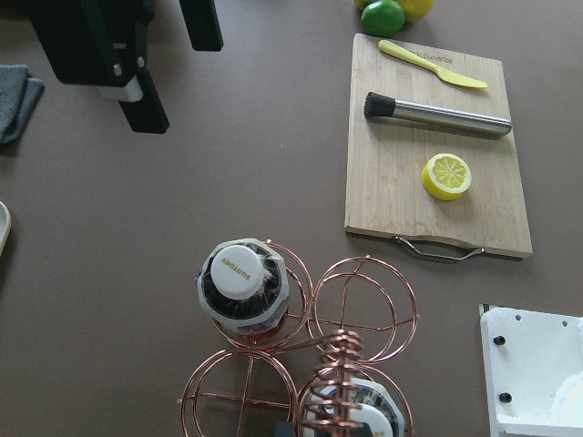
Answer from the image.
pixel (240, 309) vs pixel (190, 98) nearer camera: Pixel (240, 309)
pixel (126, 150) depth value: 522 mm
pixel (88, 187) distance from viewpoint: 495 mm
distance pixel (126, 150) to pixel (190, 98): 113 mm
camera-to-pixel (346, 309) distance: 479 mm
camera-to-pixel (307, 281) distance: 486 mm
